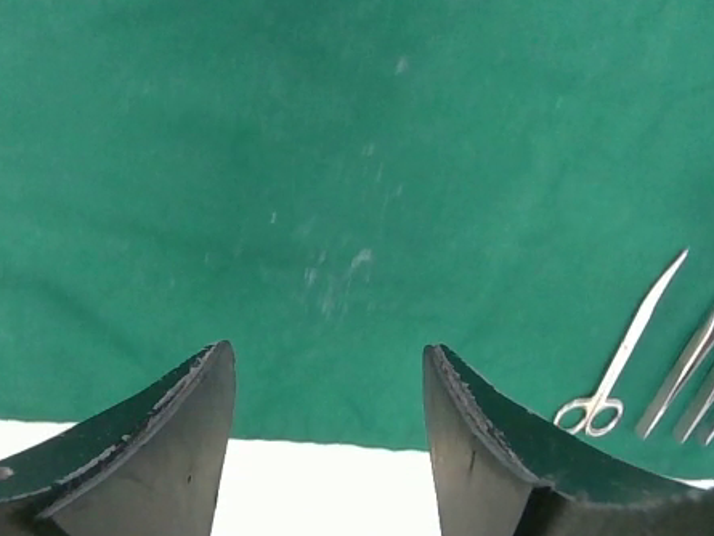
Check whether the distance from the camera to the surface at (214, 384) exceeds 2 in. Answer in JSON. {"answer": true}
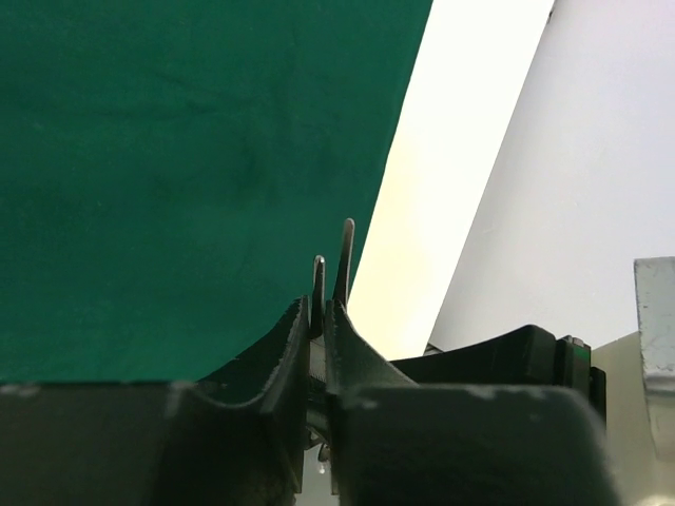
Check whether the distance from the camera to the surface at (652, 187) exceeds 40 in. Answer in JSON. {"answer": false}
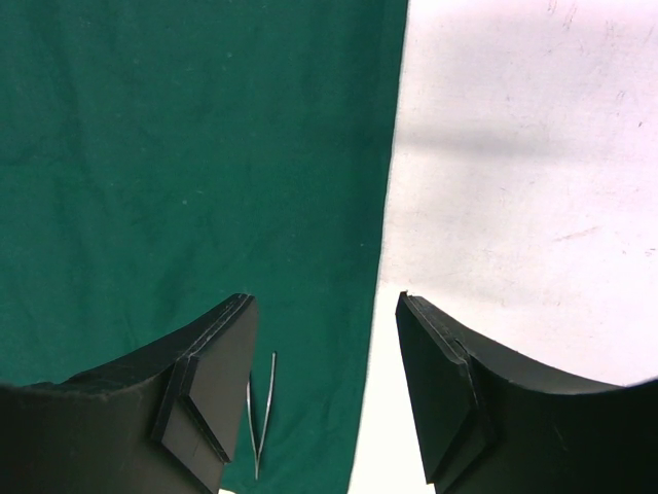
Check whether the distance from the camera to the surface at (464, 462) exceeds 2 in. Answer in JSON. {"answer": true}
